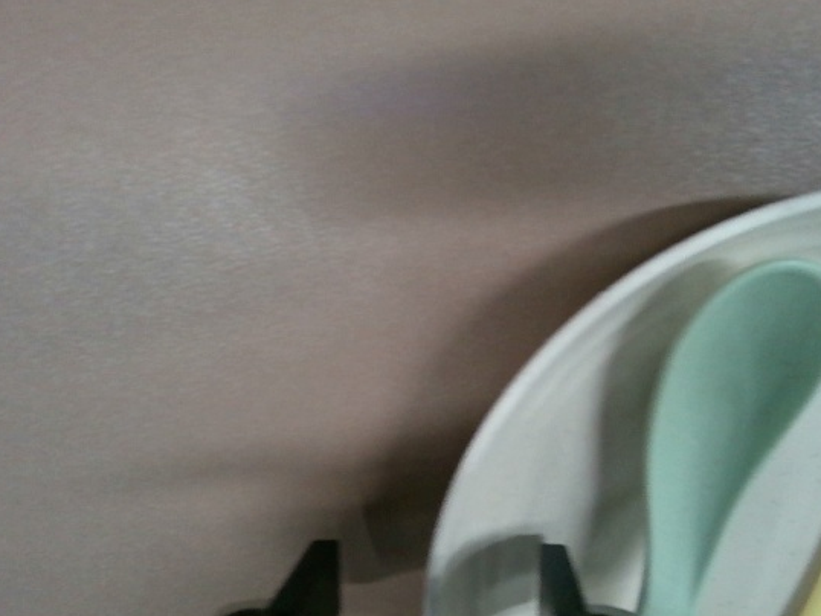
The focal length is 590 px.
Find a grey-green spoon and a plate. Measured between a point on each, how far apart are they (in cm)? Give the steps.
Grey-green spoon: pixel (750, 360), depth ≈ 13.2 cm
Plate: pixel (550, 471), depth ≈ 15.0 cm
Gap across the image ≈ 5.1 cm
Depth gap = 15.0 - 13.2 = 1.8 cm
Total distance = √(gap across the image² + depth gap²) = √(5.1² + 1.8²) = 5.4 cm
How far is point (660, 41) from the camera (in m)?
0.126
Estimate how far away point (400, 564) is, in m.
0.161
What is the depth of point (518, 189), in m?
0.133
